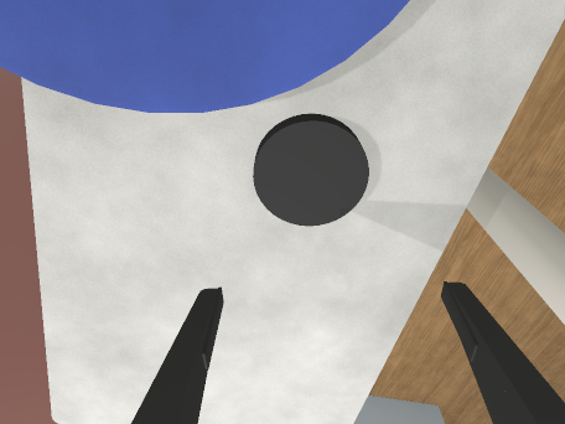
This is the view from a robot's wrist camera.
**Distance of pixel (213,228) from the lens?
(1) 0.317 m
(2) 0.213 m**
2

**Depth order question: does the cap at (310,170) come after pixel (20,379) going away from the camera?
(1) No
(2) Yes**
1

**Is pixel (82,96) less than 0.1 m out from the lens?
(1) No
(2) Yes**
1

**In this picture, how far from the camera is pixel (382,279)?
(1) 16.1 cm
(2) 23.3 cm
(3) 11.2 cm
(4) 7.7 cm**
2

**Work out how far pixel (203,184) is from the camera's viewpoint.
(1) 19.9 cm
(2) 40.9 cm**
1

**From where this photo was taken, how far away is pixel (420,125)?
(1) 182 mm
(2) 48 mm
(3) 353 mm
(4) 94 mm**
1

